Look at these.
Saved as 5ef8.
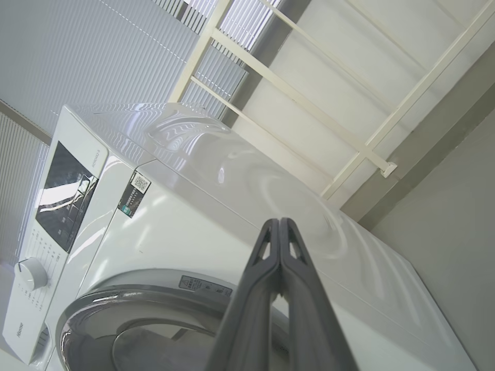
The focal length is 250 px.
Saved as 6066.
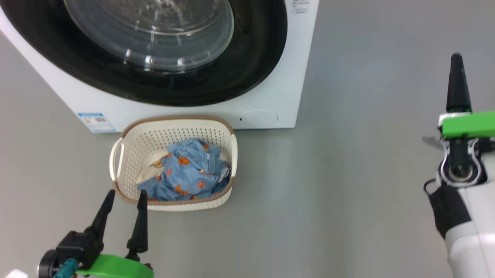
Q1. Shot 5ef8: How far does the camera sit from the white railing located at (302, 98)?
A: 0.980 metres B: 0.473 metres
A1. A

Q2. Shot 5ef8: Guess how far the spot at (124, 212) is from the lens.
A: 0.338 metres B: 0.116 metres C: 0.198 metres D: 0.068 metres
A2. A

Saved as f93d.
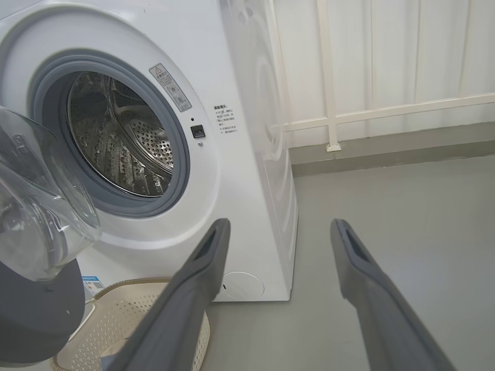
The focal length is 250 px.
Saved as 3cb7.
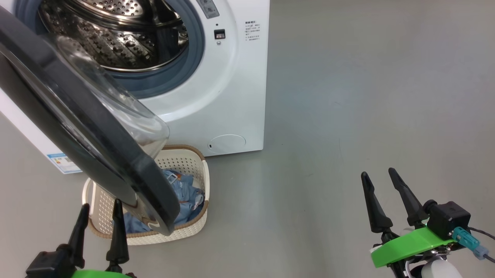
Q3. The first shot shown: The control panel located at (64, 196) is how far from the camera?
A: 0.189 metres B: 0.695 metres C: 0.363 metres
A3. C

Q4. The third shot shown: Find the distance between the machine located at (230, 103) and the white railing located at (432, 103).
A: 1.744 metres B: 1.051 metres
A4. B

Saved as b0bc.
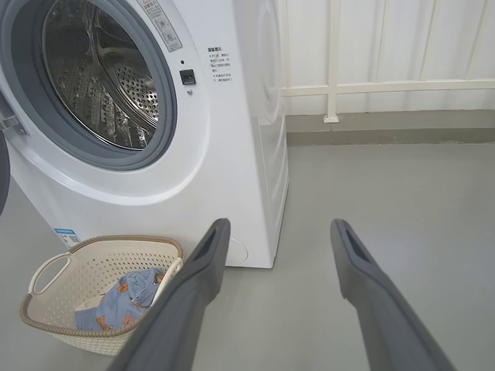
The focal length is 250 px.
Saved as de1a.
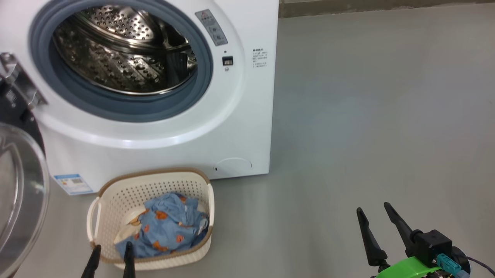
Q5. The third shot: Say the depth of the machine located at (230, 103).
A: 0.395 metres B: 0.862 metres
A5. A

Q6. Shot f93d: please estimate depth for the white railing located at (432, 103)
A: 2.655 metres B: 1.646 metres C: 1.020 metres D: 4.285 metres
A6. C

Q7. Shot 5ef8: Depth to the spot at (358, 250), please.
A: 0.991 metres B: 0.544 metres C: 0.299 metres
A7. B

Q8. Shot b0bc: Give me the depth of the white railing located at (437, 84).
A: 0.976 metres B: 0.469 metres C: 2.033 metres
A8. A

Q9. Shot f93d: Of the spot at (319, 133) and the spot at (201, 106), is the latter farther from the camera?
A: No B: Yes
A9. A

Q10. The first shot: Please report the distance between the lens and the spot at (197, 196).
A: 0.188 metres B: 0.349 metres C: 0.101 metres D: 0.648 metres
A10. B

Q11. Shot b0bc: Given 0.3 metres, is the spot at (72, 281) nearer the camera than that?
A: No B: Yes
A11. A

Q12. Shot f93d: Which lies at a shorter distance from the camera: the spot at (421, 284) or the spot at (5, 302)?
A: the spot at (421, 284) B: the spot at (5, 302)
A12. B

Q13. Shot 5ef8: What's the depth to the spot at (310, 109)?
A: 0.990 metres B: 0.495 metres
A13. A

